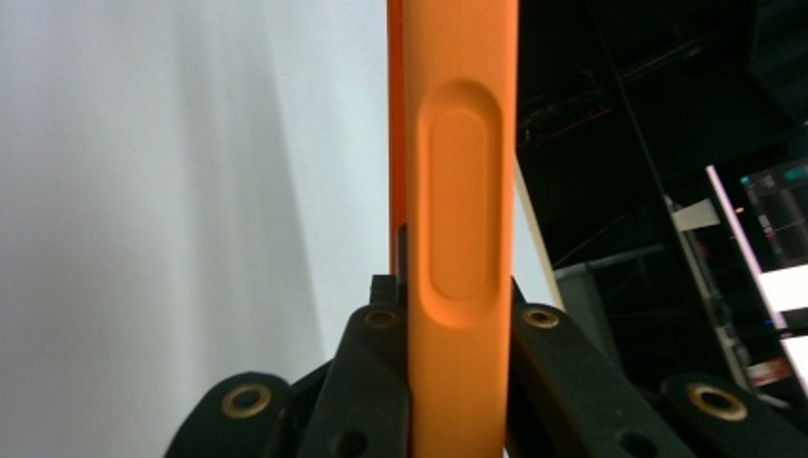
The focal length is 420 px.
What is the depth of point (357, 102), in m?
0.277
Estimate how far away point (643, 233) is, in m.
1.648
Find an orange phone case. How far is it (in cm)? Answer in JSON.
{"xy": [458, 33], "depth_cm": 4.6}
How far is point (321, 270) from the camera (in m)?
0.203
